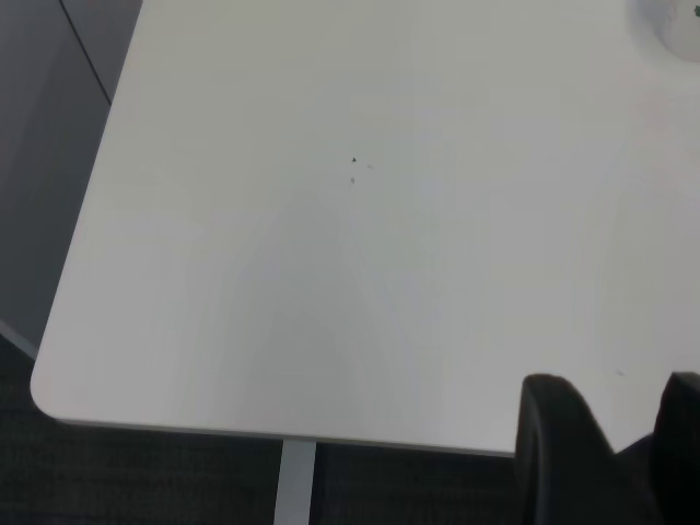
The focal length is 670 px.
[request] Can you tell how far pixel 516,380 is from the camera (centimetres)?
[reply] 48 centimetres.
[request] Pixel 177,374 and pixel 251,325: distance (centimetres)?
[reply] 6 centimetres.
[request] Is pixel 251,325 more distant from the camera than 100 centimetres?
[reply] Nope.
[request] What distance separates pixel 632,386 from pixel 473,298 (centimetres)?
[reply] 13 centimetres.
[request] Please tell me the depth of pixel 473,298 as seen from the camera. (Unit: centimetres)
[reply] 51 centimetres.
